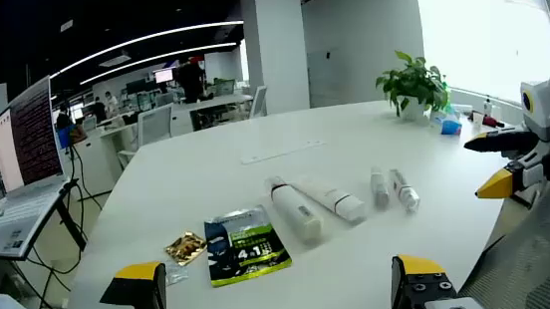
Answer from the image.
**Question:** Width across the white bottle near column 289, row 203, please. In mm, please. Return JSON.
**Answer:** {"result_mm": 46}

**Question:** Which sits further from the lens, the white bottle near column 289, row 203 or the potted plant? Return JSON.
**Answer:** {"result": "potted plant"}

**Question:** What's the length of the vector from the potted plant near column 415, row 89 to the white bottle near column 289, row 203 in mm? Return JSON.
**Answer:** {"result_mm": 880}

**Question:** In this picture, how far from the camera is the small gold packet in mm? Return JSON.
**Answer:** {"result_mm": 318}

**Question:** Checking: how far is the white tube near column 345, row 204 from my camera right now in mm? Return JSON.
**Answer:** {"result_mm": 343}

